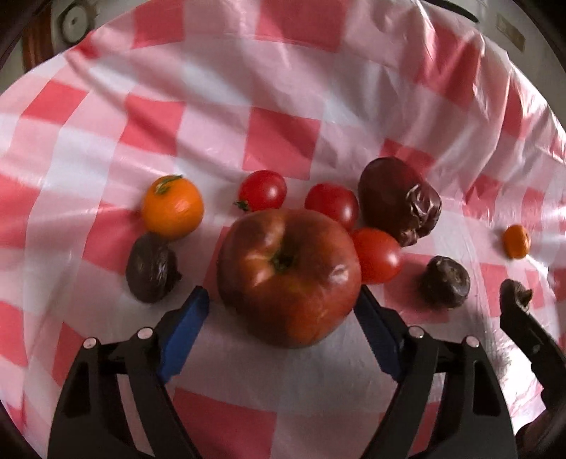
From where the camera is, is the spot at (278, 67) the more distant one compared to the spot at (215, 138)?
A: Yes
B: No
B

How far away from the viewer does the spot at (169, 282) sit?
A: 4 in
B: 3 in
A

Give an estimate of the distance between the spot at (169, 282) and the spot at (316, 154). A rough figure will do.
6 in.

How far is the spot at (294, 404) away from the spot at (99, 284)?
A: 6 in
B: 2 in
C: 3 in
A

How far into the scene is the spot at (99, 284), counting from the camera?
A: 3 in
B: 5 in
B

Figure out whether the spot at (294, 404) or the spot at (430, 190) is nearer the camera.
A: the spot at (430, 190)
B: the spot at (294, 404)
B

